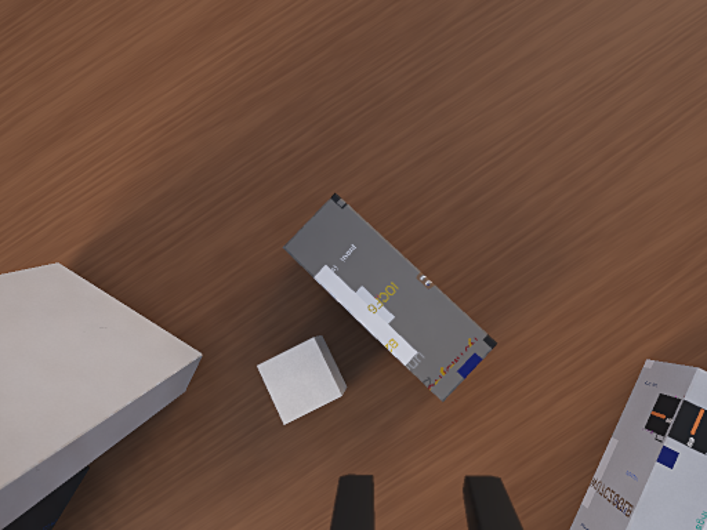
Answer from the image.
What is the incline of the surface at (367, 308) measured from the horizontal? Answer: 0°
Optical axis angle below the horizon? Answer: 83°
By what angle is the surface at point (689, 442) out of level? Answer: 0°
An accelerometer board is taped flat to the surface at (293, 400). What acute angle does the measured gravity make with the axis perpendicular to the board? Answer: 0°
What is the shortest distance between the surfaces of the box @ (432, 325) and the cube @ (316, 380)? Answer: 0.7 in
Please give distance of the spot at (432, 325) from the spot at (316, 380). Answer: 2.1 in
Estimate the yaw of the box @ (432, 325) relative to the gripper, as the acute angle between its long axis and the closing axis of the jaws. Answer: 44°
